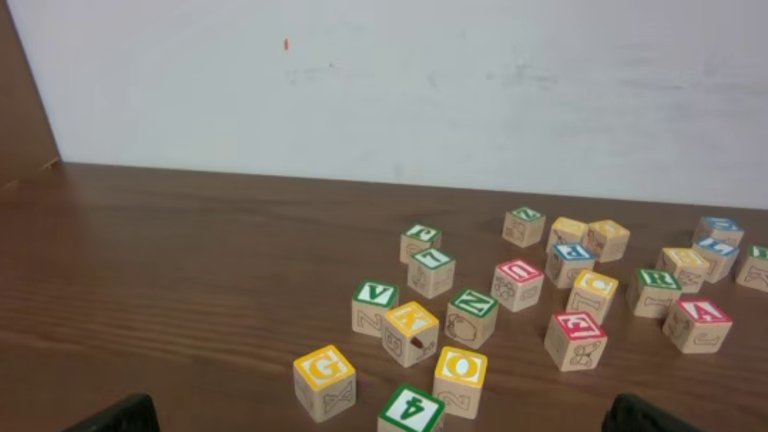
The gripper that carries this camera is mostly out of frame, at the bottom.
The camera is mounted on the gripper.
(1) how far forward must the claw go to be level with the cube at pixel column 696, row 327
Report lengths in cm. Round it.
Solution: The approach depth from the fingertips to the cube at pixel column 696, row 327 is about 21 cm.
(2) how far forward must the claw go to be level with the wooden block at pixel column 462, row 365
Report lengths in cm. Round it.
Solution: The approach depth from the fingertips to the wooden block at pixel column 462, row 365 is about 16 cm.
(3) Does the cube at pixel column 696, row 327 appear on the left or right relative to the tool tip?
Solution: Aligning the TCP with the cube at pixel column 696, row 327 requires a shift to the right.
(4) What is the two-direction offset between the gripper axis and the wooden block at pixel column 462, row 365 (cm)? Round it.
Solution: Aligning the claw with the wooden block at pixel column 462, row 365 in the gripper's frame takes 5 cm to the right and 12 cm down.
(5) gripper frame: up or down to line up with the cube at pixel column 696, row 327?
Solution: To aim directly at the cube at pixel column 696, row 327, the end effector must shift, in its own frame, down.
